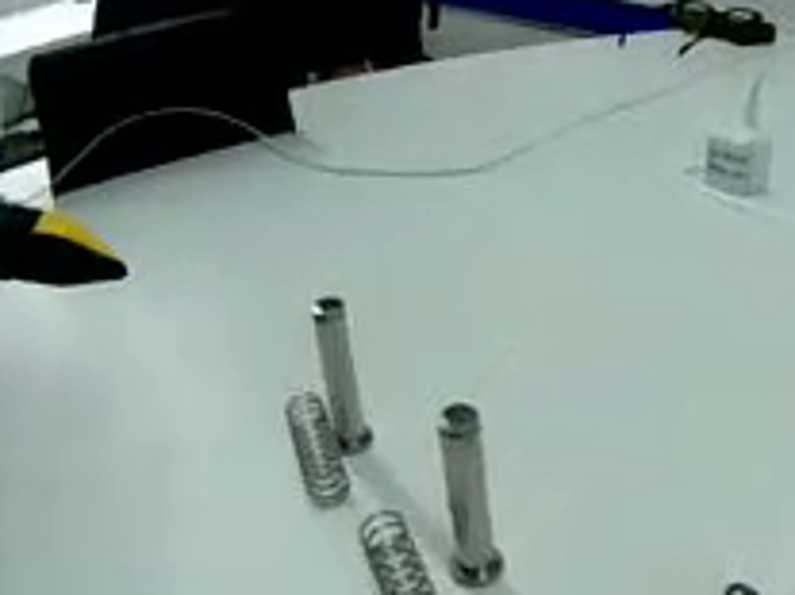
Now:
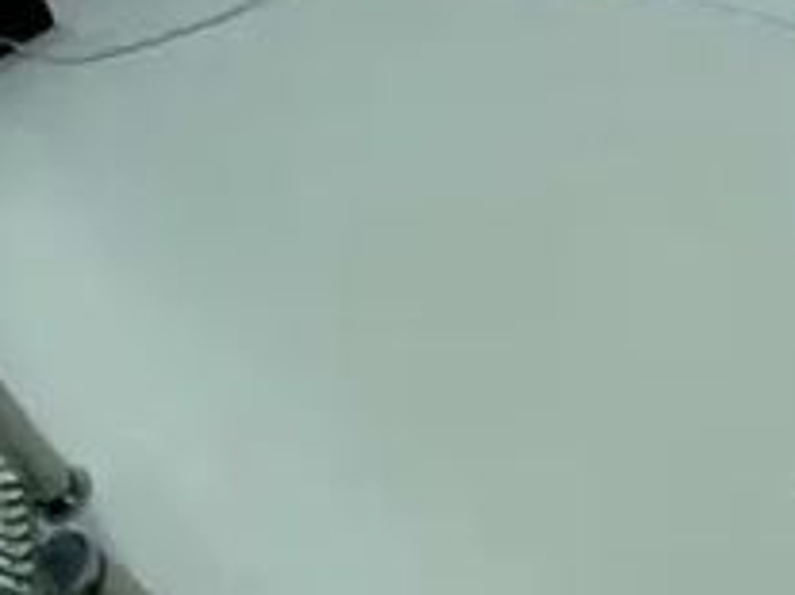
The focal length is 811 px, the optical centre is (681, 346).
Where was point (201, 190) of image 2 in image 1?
[455, 292]
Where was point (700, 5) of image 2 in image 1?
out of view
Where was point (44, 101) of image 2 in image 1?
[284, 190]
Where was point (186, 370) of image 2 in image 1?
[450, 393]
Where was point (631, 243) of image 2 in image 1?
[745, 380]
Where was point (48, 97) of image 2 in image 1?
[288, 188]
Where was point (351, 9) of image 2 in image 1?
[560, 194]
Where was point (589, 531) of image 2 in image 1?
[699, 512]
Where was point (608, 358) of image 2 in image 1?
[722, 435]
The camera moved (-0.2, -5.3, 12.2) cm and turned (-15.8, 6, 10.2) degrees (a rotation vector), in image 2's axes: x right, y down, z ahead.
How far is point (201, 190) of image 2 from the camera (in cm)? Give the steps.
Same point in image 1: (455, 292)
Lens distortion: too large to triangulate
Depth by eye ≈ 23.6 cm
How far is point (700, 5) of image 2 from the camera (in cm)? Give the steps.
Same point in image 1: out of view, so can't triangulate
Depth by eye ≈ 31.6 cm
